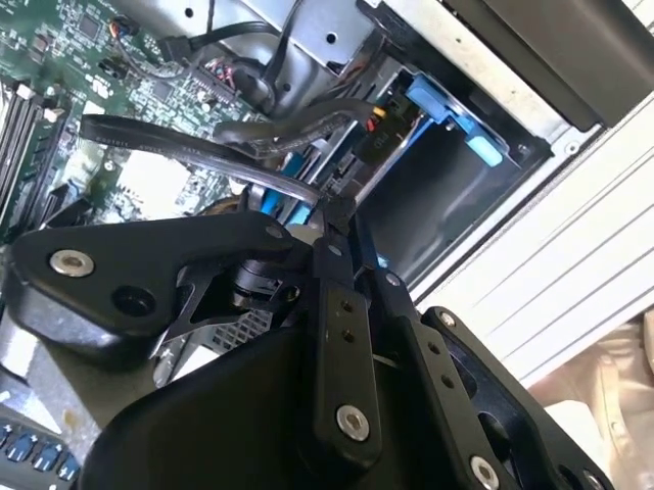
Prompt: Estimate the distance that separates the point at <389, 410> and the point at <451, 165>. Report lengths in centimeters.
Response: They're about 19 cm apart.

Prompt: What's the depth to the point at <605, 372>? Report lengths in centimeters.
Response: Depth: 59 cm.

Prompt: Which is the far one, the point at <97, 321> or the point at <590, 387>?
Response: The point at <590, 387> sits farther back.

